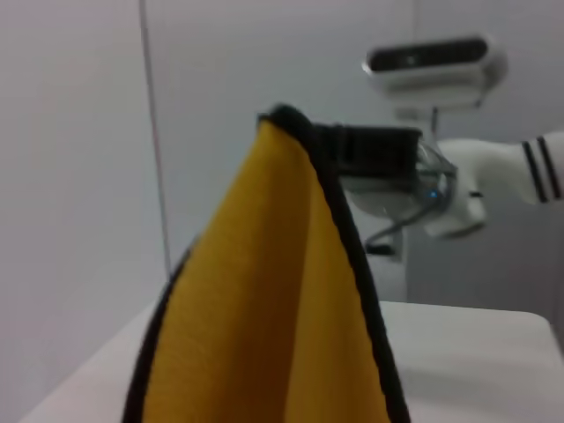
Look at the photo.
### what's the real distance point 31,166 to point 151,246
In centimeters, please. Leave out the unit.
26.9

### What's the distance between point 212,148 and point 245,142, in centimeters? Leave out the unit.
5.0

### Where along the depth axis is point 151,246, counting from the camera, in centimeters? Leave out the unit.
82.2

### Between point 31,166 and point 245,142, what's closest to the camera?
point 31,166

